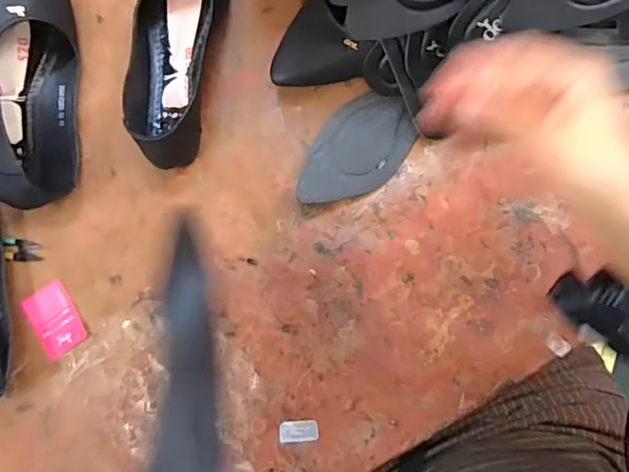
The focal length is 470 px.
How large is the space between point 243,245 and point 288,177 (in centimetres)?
8.6

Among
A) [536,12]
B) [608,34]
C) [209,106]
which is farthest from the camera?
[209,106]

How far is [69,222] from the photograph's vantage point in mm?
531

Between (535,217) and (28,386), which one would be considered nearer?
(535,217)

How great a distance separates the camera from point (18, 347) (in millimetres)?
530

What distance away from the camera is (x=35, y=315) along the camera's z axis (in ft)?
1.752

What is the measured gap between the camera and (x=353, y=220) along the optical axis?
0.480 m

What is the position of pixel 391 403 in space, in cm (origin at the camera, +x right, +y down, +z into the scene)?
(7.7, 16.7, 47.0)

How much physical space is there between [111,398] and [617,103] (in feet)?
1.731

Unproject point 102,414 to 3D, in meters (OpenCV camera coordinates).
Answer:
(-0.230, 0.194, 0.518)

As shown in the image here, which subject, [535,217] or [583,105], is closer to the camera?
[583,105]

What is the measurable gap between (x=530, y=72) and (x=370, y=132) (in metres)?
0.211

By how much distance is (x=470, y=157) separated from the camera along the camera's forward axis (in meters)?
0.464

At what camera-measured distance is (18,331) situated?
1.740 ft

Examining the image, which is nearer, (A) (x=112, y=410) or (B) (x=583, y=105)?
(B) (x=583, y=105)

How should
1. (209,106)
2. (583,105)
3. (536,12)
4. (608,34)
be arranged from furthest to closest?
(209,106), (608,34), (536,12), (583,105)

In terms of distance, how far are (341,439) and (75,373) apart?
0.976 feet

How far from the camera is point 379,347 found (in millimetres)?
474

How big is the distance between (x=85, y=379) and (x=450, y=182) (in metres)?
0.440

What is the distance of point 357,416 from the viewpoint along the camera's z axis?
0.475 metres

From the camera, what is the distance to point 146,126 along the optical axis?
50.4cm

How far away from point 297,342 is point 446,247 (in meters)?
0.179

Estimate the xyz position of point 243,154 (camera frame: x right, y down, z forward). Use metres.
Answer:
(-0.074, -0.086, 0.499)
